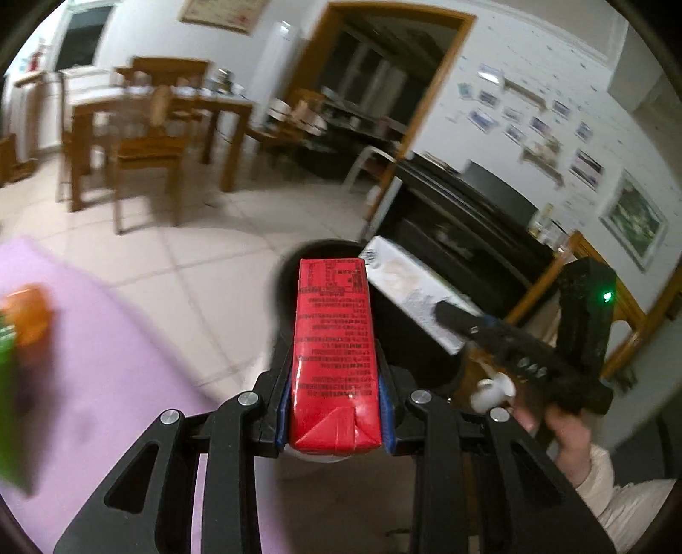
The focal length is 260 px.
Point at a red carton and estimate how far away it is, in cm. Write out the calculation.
Location: (333, 362)
Edges: (292, 359), (375, 354)
Apparent size = √((375 - 292)² + (359 - 354)²) = 83 px
Physical size ≈ 2.8 cm
Depth = focal length · physical size / apparent size = 260 · 2.8 / 83 = 8.8 cm
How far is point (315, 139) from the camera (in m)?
2.62
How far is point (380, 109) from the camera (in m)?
4.45
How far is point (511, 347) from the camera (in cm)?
14.2
